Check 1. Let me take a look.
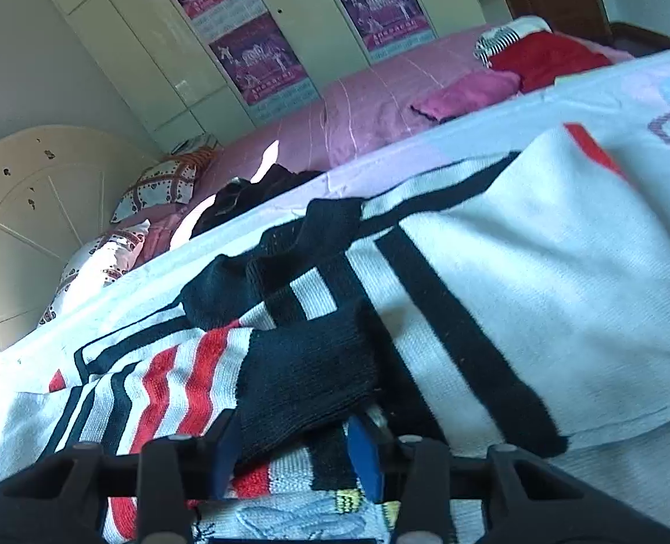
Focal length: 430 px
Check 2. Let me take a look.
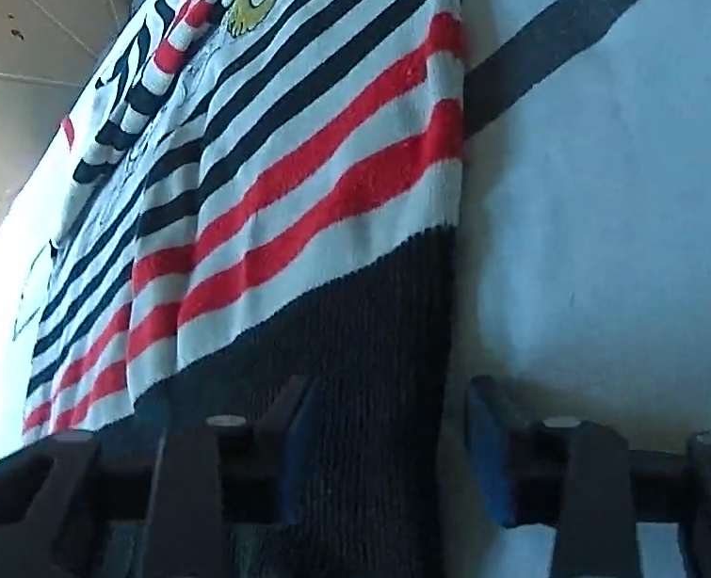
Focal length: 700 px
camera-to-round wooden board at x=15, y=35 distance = 168.1 centimeters.
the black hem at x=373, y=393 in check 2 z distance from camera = 17.6 centimeters.
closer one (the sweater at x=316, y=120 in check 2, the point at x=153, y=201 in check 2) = The sweater at x=316, y=120 in check 2.
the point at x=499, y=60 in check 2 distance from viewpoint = 18.9 centimeters.
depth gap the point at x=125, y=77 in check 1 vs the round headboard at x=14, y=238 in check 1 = 96.9 centimeters.
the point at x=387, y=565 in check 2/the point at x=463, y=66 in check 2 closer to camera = The point at x=387, y=565 in check 2.
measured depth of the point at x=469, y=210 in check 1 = 23.9 centimeters.
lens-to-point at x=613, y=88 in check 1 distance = 28.7 centimeters.
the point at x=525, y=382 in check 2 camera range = 14.7 centimeters.
